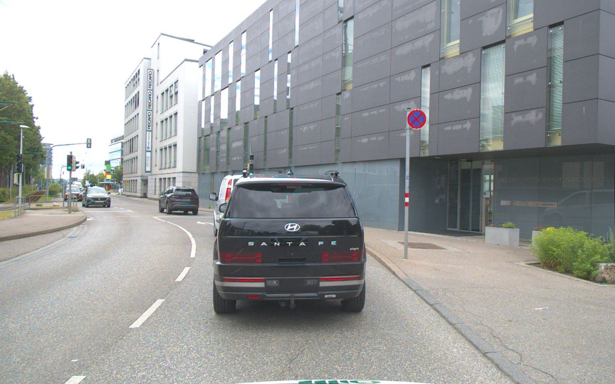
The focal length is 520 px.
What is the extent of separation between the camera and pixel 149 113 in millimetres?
71395

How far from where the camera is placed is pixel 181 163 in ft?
182

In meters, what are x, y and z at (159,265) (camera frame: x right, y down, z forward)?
(-3.14, 1.50, 10.62)

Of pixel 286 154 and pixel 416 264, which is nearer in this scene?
pixel 416 264

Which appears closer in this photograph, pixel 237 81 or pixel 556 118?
pixel 556 118

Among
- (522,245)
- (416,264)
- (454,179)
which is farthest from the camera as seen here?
(454,179)

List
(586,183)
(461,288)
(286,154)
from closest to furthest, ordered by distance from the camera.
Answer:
(461,288)
(586,183)
(286,154)

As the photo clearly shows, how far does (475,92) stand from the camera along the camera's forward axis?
1677 centimetres

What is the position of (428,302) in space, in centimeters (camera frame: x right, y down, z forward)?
(159, 149, 711)

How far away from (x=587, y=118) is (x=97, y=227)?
60.2ft

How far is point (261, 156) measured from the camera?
33.9 m

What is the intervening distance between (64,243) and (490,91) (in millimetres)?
14090

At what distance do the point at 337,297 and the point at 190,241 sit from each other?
33.9ft

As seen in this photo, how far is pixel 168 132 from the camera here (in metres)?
61.9

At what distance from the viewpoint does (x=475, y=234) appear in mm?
19250

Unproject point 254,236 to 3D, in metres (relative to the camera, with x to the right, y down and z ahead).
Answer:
(-0.64, 0.51, 5.70)

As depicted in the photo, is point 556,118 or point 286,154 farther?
point 286,154

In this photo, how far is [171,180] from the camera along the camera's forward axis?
196 feet

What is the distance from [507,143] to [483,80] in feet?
7.47

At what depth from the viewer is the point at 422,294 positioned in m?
7.62

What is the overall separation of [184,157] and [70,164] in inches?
986

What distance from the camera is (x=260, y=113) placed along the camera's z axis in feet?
112

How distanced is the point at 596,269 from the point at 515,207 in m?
9.86
